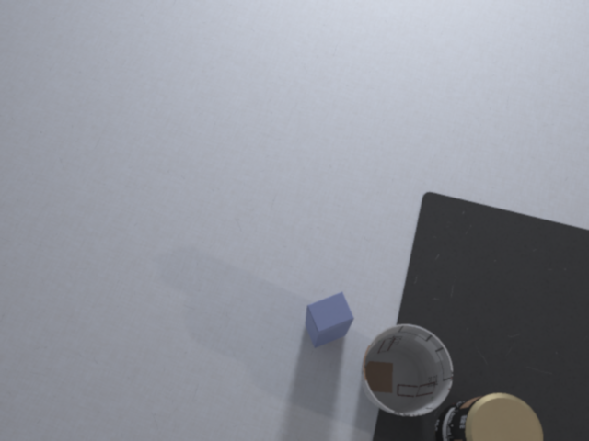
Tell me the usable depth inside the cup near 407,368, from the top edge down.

About 4.0 in

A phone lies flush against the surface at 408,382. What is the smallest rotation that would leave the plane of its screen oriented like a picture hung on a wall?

About 90 deg

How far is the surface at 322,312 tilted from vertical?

About 90 deg

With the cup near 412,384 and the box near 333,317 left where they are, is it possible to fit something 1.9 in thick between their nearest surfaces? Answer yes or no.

No

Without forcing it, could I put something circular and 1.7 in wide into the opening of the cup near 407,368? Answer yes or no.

Yes

